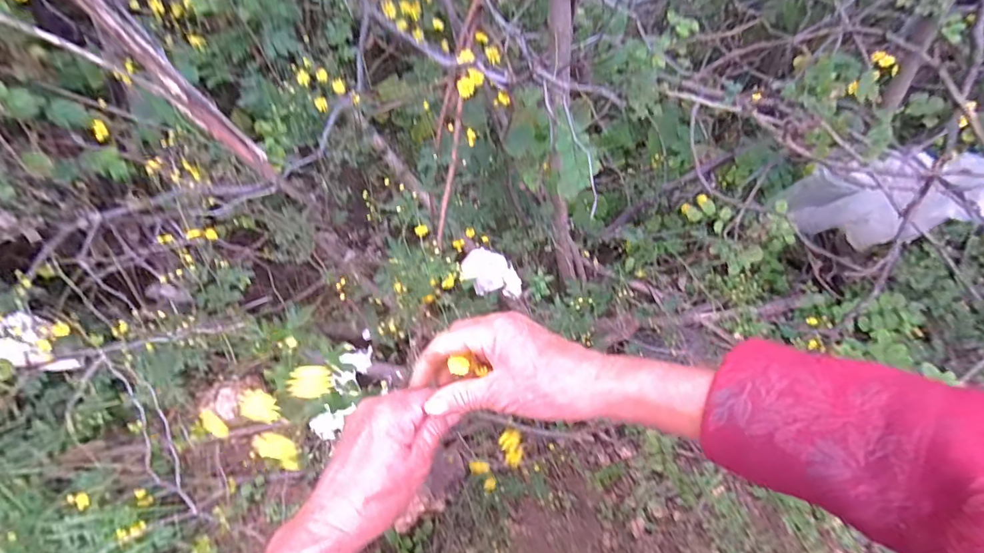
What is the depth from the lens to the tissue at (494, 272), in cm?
67.4
